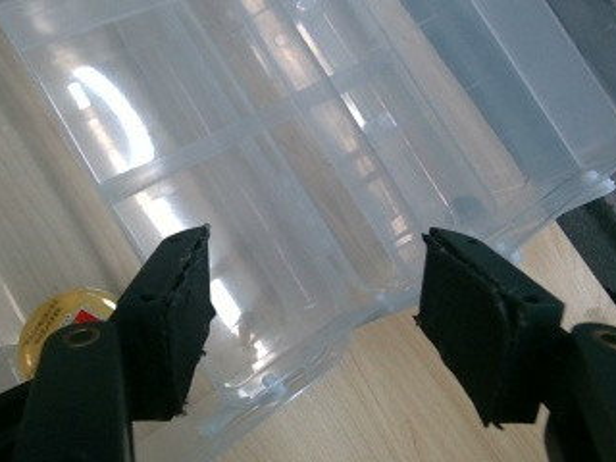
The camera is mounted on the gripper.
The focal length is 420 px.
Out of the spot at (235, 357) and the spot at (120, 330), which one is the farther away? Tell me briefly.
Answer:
Farther: the spot at (235, 357)
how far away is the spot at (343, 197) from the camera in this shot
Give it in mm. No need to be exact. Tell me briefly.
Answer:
350 mm from the camera.
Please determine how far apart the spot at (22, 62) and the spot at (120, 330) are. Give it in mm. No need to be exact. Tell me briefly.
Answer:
Somewhere around 316 mm.
